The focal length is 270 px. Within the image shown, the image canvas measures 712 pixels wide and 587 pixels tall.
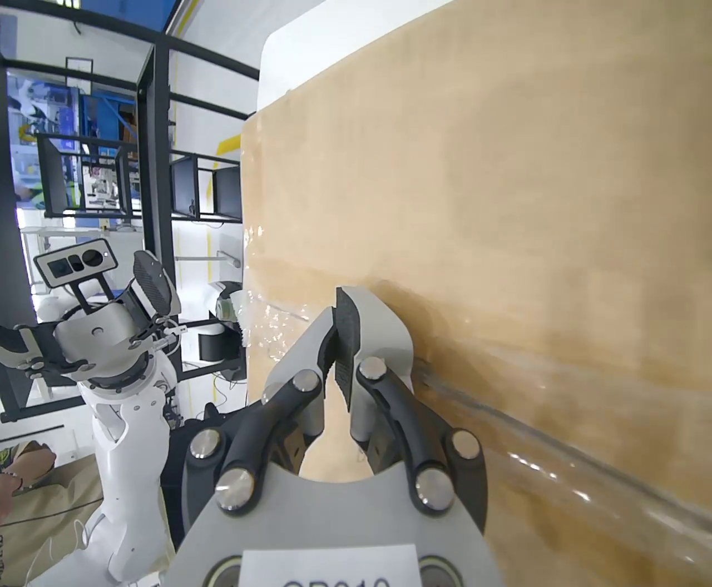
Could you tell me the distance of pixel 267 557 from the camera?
48mm

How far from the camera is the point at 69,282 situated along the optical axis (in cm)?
24.3

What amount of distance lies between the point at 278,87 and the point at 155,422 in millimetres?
541

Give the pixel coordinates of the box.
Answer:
(501, 195)

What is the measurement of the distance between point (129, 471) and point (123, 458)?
0.034 m

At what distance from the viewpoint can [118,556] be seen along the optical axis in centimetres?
36.3

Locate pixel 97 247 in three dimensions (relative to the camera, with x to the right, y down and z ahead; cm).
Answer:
(-25.0, -4.7, 25.9)

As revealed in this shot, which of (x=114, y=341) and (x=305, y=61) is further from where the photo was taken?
(x=305, y=61)

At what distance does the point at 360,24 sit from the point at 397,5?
58mm

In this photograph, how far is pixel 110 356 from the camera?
22.9 centimetres

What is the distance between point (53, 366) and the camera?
0.617ft

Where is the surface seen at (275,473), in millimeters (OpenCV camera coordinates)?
(-17, 43, 64)

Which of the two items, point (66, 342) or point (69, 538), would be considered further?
point (69, 538)

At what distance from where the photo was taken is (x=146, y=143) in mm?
725

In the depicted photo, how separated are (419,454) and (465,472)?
13 mm

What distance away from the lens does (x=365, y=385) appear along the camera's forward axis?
0.079 metres

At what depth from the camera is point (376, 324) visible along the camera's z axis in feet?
0.309

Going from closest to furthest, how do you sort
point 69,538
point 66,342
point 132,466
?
1. point 66,342
2. point 132,466
3. point 69,538
